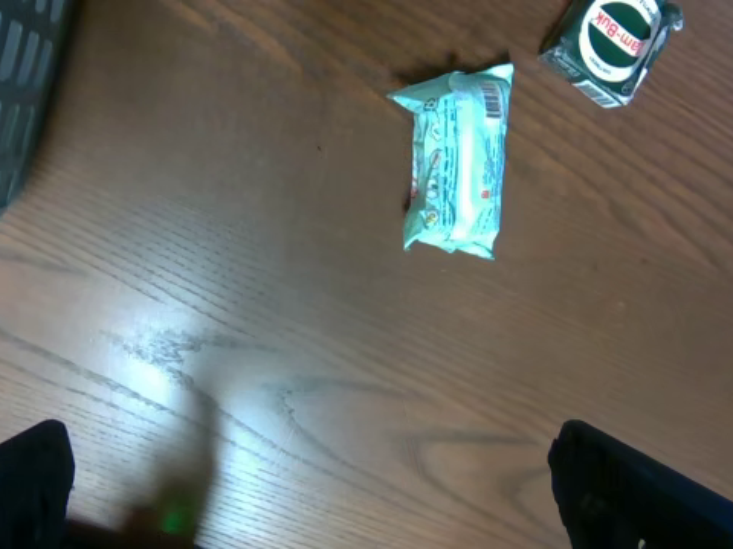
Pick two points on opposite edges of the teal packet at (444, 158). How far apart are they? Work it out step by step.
True span ≈ 10.8 cm
Opposite edges: (437, 246), (452, 73)
Apparent span = √((452 - 437)² + (246 - 73)²) = 174 px
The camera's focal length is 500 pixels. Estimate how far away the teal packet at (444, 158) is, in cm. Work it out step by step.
Distance from the camera = focal length · true span / apparent span = 500 · 10.8 / 174 = 31.0 cm
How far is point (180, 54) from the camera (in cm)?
31.3
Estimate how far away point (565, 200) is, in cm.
35.5
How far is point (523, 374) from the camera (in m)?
0.383
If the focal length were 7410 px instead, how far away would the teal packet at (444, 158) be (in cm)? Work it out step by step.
Distance from the camera = focal length · true span / apparent span = 7410 · 10.8 / 174 = 459.9 cm
